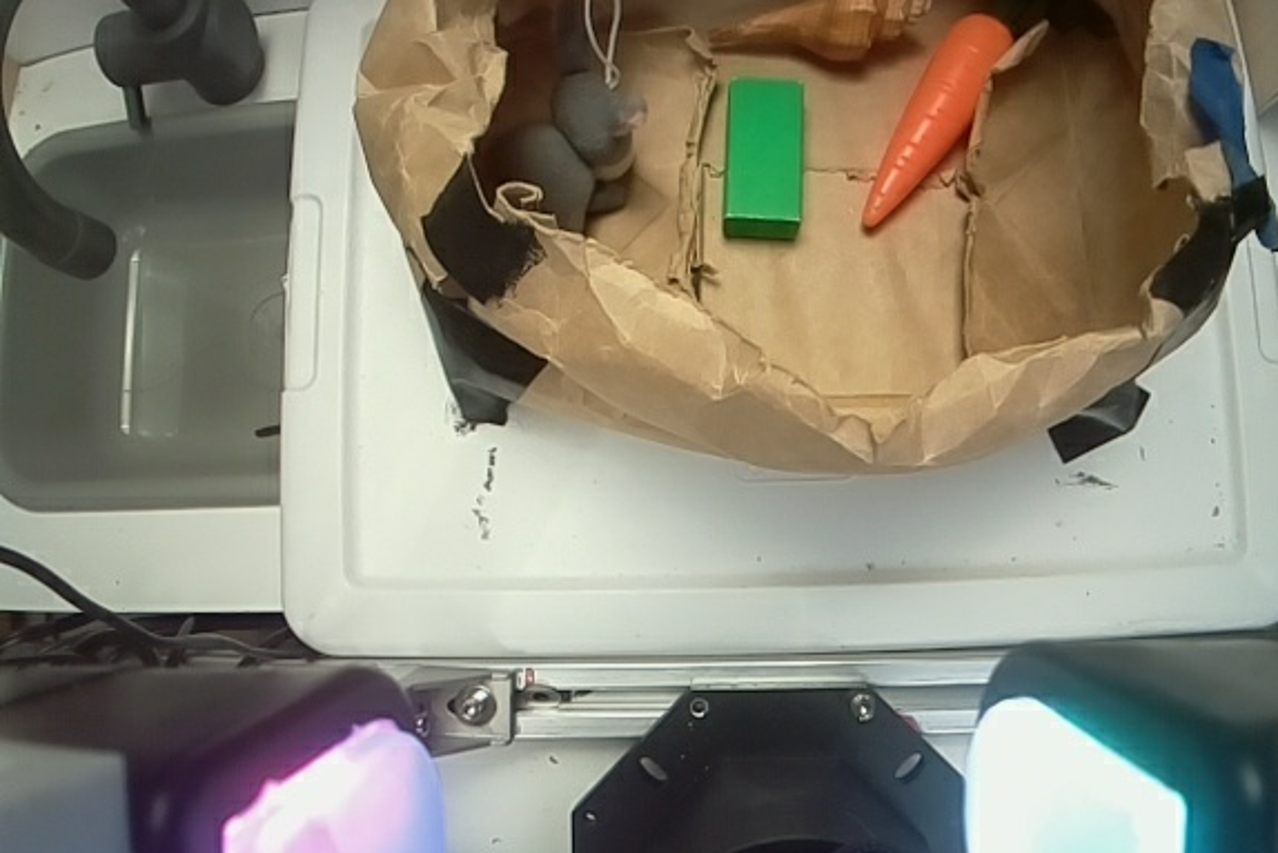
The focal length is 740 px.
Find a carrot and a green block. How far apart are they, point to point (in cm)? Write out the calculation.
Carrot: pixel (938, 114), depth ≈ 27.5 cm
Green block: pixel (760, 188), depth ≈ 27.9 cm
Gap in the image plane ≈ 7.4 cm
Depth gap = 27.9 − 27.5 = 0.4 cm
Distance = √(gap in the image plane² + depth gap²) = √(7.4² + 0.4²) = 7.4 cm
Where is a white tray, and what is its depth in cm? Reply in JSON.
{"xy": [537, 537], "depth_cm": 29.1}
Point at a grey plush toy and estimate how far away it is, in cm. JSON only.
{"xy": [575, 159], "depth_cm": 26.7}
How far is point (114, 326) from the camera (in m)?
0.370
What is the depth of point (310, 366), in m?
0.301
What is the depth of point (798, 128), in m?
0.283
